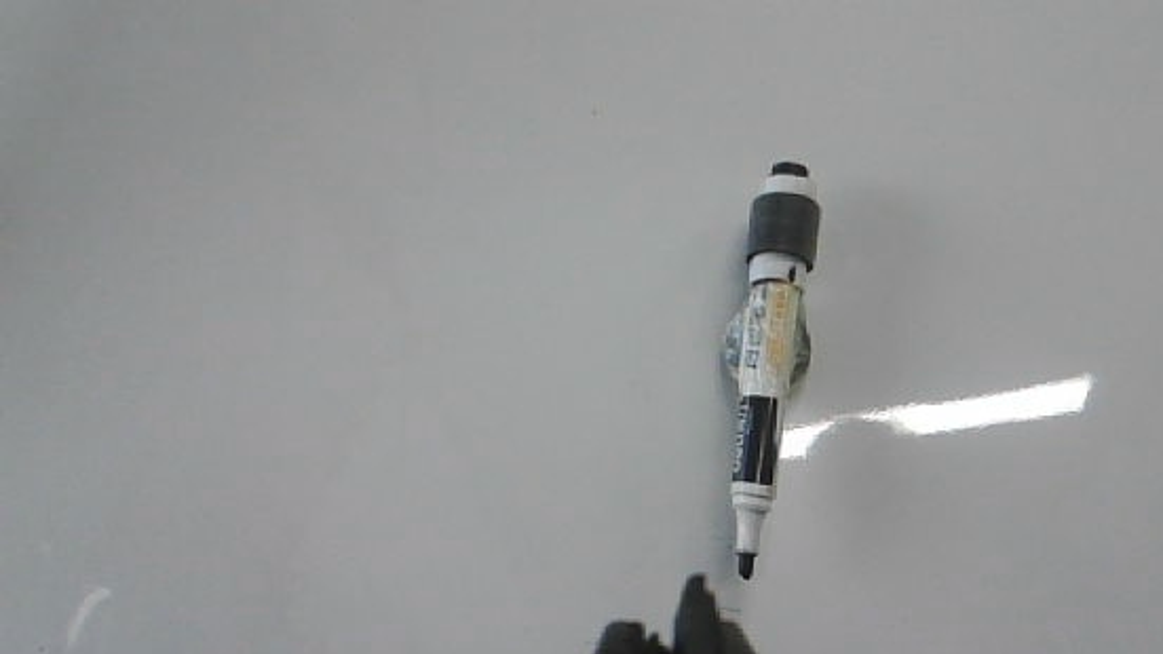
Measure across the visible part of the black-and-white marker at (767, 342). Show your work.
Actual size ~ 13.9 cm
Edges: (749, 577), (782, 161)
Size in pixels = sqrt((782 - 749)**2 + (577 - 161)**2) = 417 px
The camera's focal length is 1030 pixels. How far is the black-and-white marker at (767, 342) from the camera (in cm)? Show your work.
Distance = focal length * actual size / size in pixels = 1030 * 13.9 / 417 = 34.3 cm
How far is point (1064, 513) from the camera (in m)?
0.36
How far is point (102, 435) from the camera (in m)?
0.36
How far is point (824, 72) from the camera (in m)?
0.38
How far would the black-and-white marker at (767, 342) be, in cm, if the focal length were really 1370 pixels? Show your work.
Distance = focal length * actual size / size in pixels = 1370 * 13.9 / 417 = 45.7 cm
